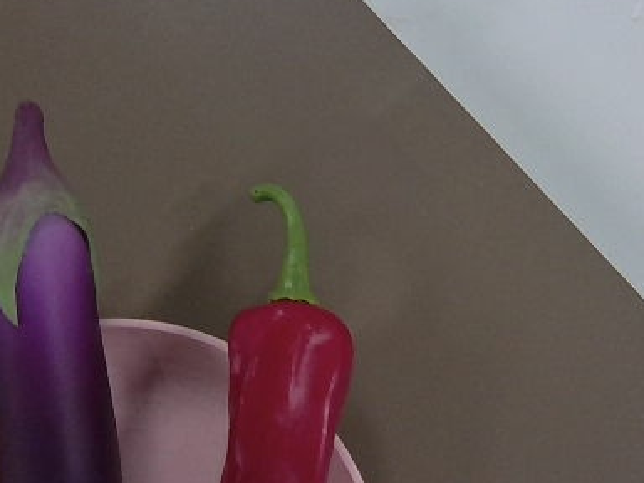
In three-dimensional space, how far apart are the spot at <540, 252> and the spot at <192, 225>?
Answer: 14.5 cm.
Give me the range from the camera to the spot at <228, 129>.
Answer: 33.3 cm.
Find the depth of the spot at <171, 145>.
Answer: 33.2 cm.
